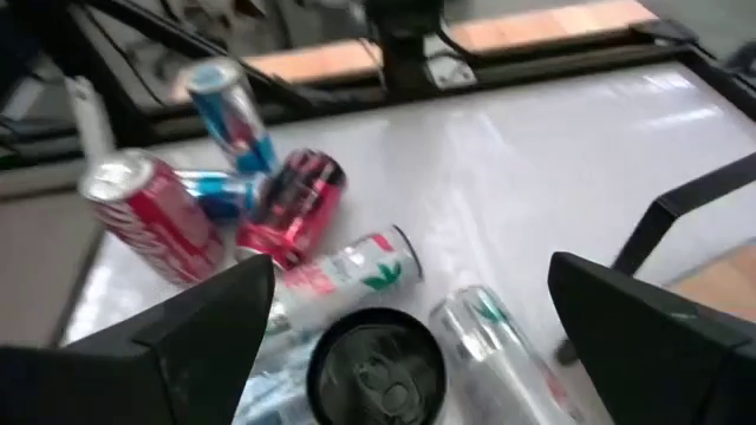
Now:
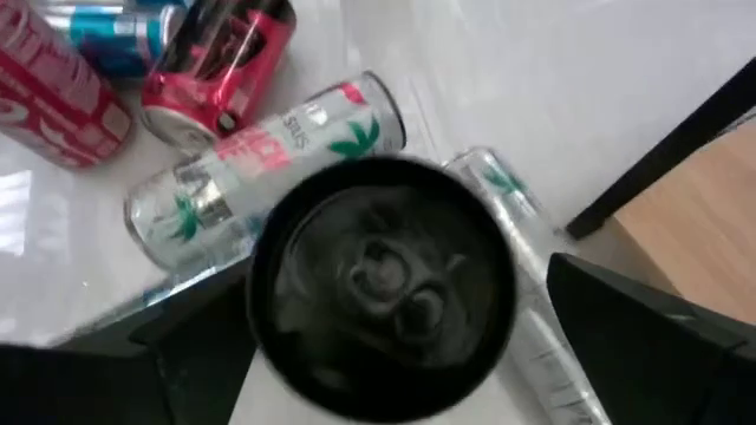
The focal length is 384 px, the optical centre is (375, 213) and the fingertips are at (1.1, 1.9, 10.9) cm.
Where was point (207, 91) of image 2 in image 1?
[280, 237]
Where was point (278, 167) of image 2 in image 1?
[326, 294]
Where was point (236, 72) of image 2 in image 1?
[301, 223]
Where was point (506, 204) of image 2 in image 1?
[494, 332]
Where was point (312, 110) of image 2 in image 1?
[352, 253]
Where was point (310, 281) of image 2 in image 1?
[337, 377]
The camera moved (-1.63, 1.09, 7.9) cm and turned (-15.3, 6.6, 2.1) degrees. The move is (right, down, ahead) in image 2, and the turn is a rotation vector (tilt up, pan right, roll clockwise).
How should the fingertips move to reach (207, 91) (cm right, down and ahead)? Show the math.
Match in image 1: (280, 237)
Lens distortion: small
With the camera's turn undone = (280, 237) rotated by (15.3, -6.6, -2.1) degrees = (228, 137)
Disparity in y = 137 - 91 = 46 px
Pixels from centre = 137 - 213 = -76 px
Depth = (focal length * move down - pixels from centre * move ahead) / disparity = (384 * 1.09 - (-76) * 7.9) / 46 = (418.56 - (-600.4)) / 46 = 1018.96 / 46 = 22.2 cm
Right of the camera = (x - centre x) * depth / focal length = (207 - 375) * 22.2 / 384 = -9.7 cm
Down from the camera = (y - centre y) * depth / focal length = (91 - 213) * 22.2 / 384 = -7.1 cm
From the fingertips = (right, down, depth) - fingertips = (-9.7, -7.1, 22.2) - (1.1, 1.9, 10.9) = (-10.8, -9.0, 11.3) cm
Is that point where the fingertips would close? no
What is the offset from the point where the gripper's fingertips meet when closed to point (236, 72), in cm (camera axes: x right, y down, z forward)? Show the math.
Match in image 1: (301, 223)
Lens distortion: small
With the camera's turn undone = (301, 223) rotated by (15.3, -6.6, -2.1) degrees = (249, 121)
Disparity in y = 121 - 72 = 49 px
Pixels from centre = 121 - 213 = -92 px
Depth = (focal length * move down - pixels from centre * move ahead) / disparity = (384 * 1.09 - (-92) * 7.9) / 49 = (418.56 - (-726.8)) / 49 = 1145.36 / 49 = 23.4 cm
Right of the camera = (x - centre x) * depth / focal length = (236 - 375) * 23.4 / 384 = -8.5 cm
Down from the camera = (y - centre y) * depth / focal length = (72 - 213) * 23.4 / 384 = -8.6 cm
From the fingertips = (right, down, depth) - fingertips = (-8.5, -8.6, 23.4) - (1.1, 1.9, 10.9) = (-9.6, -10.5, 12.5) cm
Is that point where the fingertips would close? no
